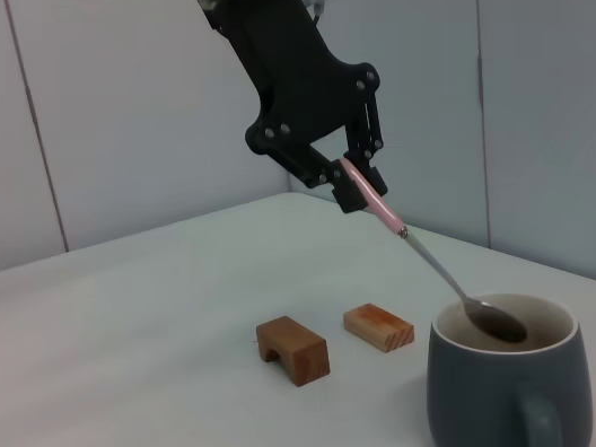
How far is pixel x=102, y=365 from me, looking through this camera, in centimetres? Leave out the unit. 58.9
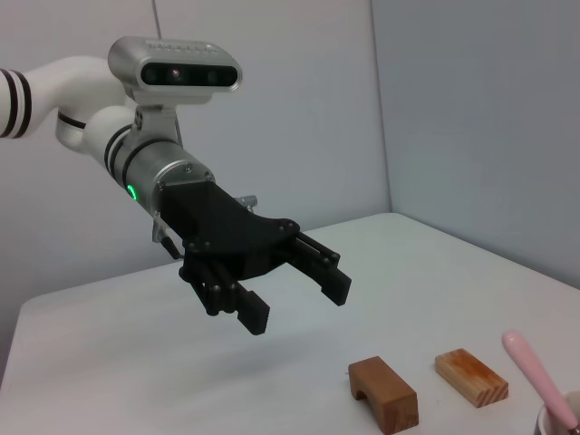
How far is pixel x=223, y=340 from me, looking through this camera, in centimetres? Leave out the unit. 59.3
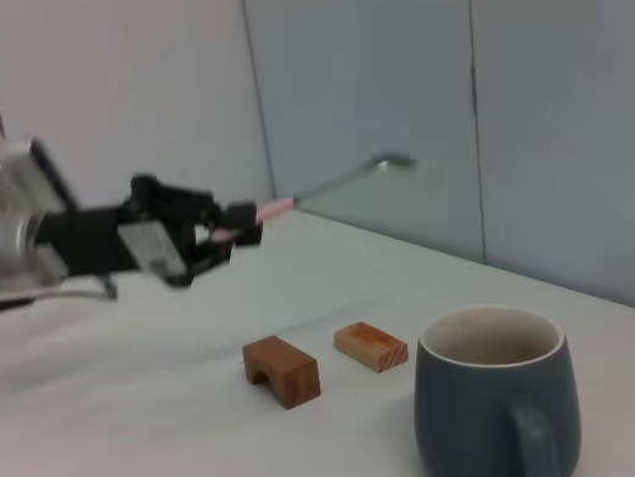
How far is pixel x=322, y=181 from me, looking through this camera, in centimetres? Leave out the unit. 97.4
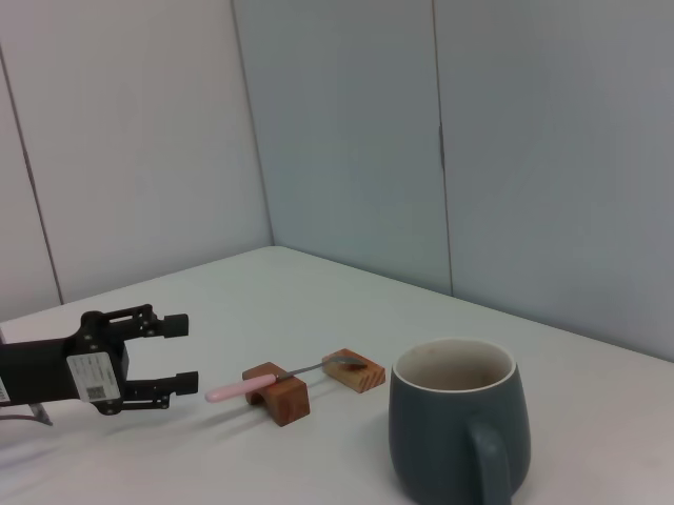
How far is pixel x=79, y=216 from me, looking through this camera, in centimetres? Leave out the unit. 91.8
